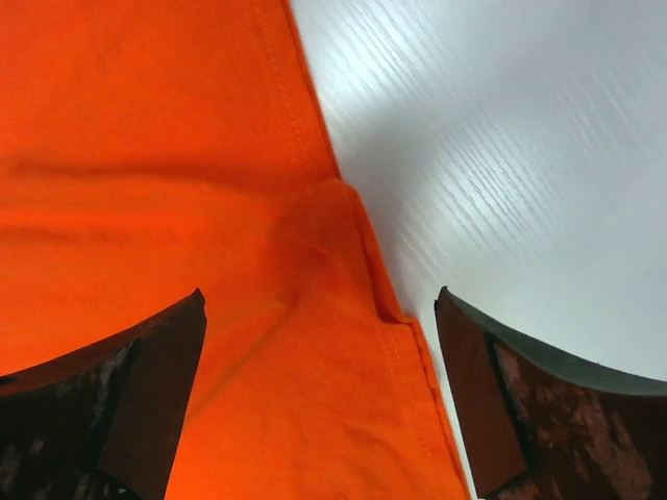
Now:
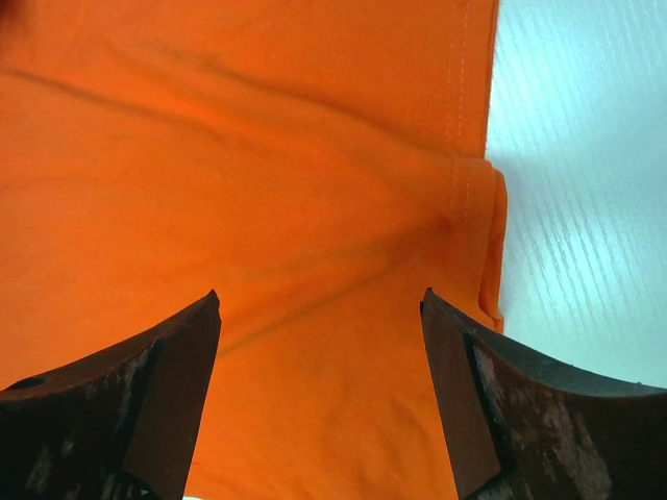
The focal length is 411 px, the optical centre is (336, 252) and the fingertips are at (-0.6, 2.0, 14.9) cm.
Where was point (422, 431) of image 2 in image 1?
[386, 445]
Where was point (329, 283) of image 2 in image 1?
[240, 342]
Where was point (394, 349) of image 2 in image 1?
[328, 380]
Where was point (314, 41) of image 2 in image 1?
[125, 108]
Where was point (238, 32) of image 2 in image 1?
[41, 122]
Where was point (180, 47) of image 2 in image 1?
out of view
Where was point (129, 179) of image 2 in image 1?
out of view
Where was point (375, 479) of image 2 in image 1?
out of view
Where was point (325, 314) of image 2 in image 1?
[249, 370]
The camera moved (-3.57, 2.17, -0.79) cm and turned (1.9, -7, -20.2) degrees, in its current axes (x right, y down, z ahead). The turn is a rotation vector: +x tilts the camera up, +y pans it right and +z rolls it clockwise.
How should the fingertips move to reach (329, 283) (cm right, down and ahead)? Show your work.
In image 1: (240, 342)
Lens distortion: small
Without the rotation = (240, 342) rotated by (-1.9, 7, 20.2) degrees = (263, 324)
Parallax in x = 263 - 329 = -66 px
Pixels from centre = 263 - 336 = -73 px
Depth = (focal length * move right - pixels from centre * move ahead) / parallax = (411 * (-3.57) - (-73) * (-0.79)) / (-66) = (-1467.27 - 57.67) / (-66) = -1524.94 / (-66) = 23.1 cm
Right of the camera = (x - centre x) * depth / focal length = (329 - 336) * 23.1 / 411 = -0.4 cm
Down from the camera = (y - centre y) * depth / focal length = (283 - 252) * 23.1 / 411 = 1.7 cm
Offset = (right, down, depth) - fingertips = (-0.4, 1.7, 23.1) - (-0.6, 2.0, 14.9) = (0.2, -0.3, 8.2) cm
Between the fingers? no
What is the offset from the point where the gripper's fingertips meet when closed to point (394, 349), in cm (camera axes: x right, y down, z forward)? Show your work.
In image 1: (328, 380)
Lens distortion: small
Without the rotation = (328, 380) rotated by (-1.9, 7, 20.2) degrees = (331, 393)
Parallax in x = 331 - 394 = -63 px
Pixels from centre = 331 - 336 = -5 px
Depth = (focal length * move right - pixels from centre * move ahead) / parallax = (411 * (-3.57) - (-5) * (-0.79)) / (-63) = (-1467.27 - 3.95) / (-63) = -1471.22 / (-63) = 23.4 cm
Right of the camera = (x - centre x) * depth / focal length = (394 - 336) * 23.4 / 411 = 3.3 cm
Down from the camera = (y - centre y) * depth / focal length = (349 - 252) * 23.4 / 411 = 5.5 cm
Offset = (right, down, depth) - fingertips = (3.3, 5.5, 23.4) - (-0.6, 2.0, 14.9) = (3.9, 3.5, 8.5) cm
Between the fingers? no
